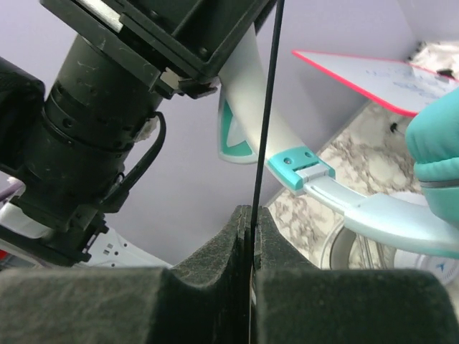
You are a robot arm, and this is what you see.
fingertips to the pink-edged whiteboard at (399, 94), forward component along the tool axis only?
Looking down the gripper's axis, the fingertips are behind the pink-edged whiteboard at (399, 94) by 273mm.
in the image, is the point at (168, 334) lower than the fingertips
Yes.
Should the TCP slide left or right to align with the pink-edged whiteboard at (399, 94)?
To grasp the pink-edged whiteboard at (399, 94), the jaws have to slide right.
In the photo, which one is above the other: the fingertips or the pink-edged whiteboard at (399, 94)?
In the photo, the pink-edged whiteboard at (399, 94) is above the fingertips.
